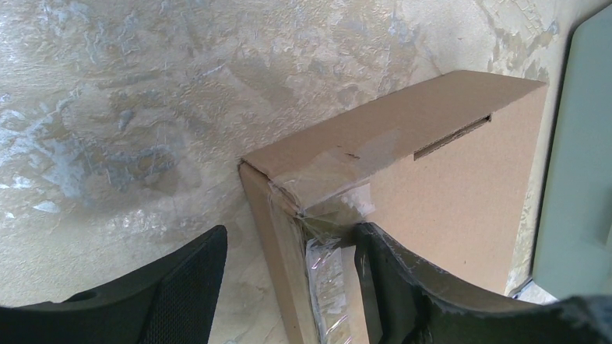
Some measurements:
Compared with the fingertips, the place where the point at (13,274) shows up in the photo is lower.
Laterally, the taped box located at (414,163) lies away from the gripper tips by 5.4 cm to the right.
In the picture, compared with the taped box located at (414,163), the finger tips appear lower.
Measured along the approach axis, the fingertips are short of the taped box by 2.4 cm.
